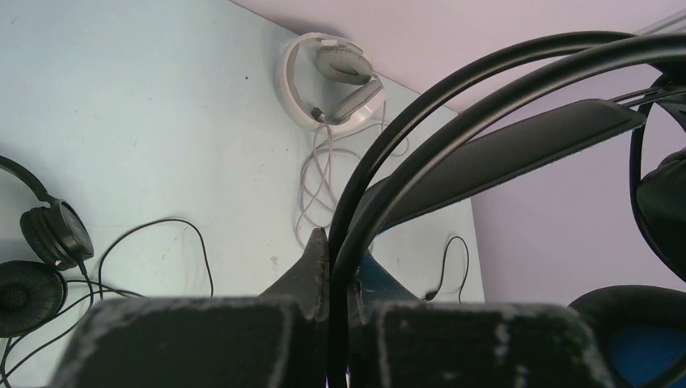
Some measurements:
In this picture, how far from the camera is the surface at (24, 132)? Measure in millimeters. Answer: 376mm.
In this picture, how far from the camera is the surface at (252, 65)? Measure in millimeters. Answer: 591mm.
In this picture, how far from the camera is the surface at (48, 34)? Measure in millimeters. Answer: 411mm.
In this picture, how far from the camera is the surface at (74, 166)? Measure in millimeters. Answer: 398mm.
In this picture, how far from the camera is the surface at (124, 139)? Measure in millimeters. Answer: 438mm.
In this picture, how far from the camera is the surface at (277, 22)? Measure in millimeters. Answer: 650mm.
